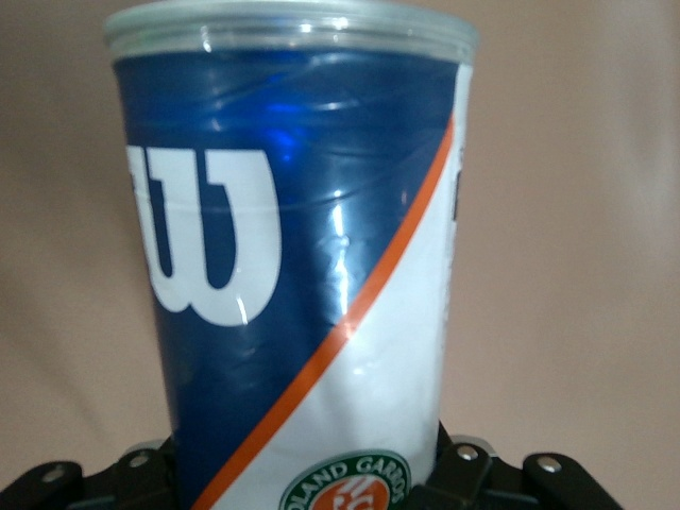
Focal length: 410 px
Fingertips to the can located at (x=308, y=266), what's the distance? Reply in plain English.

10.3 centimetres from the fingertips.

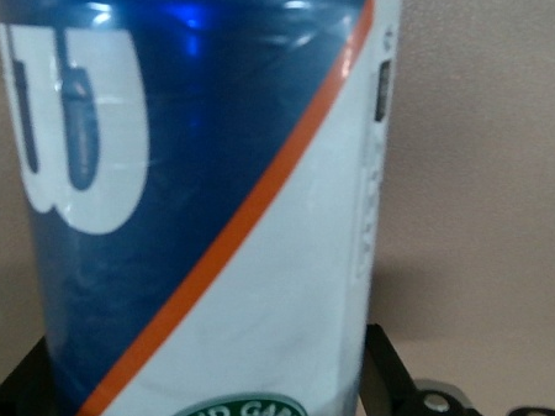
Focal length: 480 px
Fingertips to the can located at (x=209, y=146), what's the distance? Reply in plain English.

10.7 centimetres from the fingertips.

